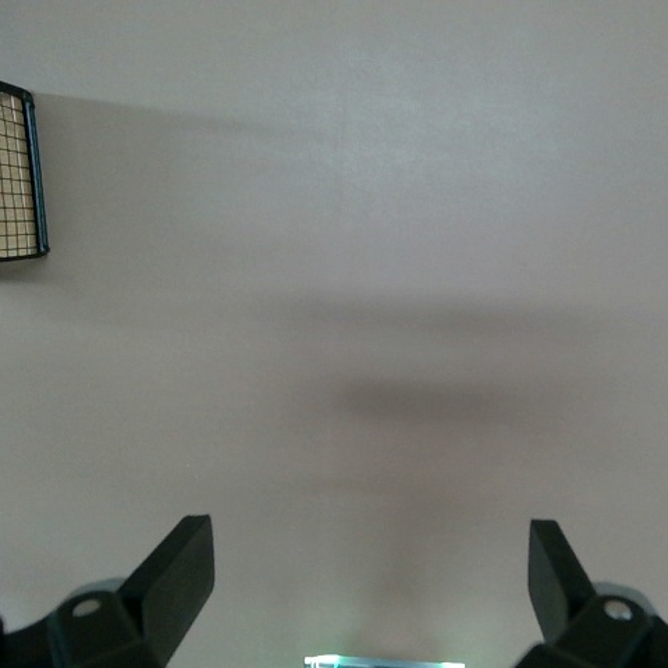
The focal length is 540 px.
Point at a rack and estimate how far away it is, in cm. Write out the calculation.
Position in the image: (0, 167)
Opposite edges: (6, 84), (6, 260)
Apparent size = 260 − 84 = 176 px
Actual size ≈ 16.3 cm
Depth = focal length × actual size / apparent size = 540 × 16.3 / 176 = 50.0 cm
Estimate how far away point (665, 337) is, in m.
0.559
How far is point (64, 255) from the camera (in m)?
0.552
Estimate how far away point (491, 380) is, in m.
0.572
